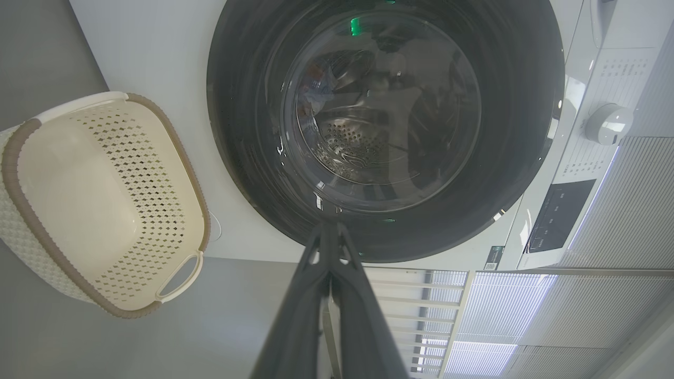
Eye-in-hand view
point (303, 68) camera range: 37.6cm
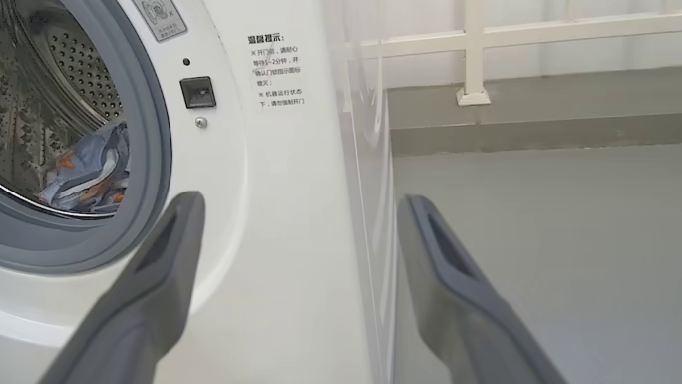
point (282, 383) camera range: 43.8cm
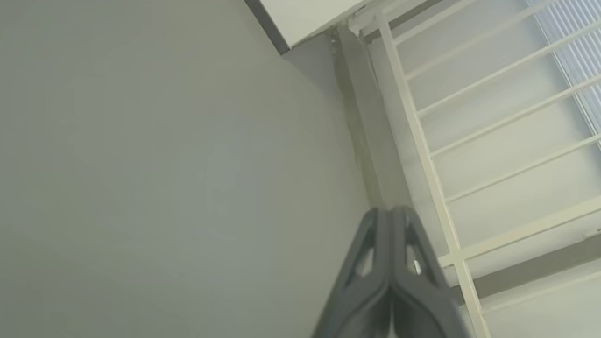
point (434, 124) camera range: 133.3cm
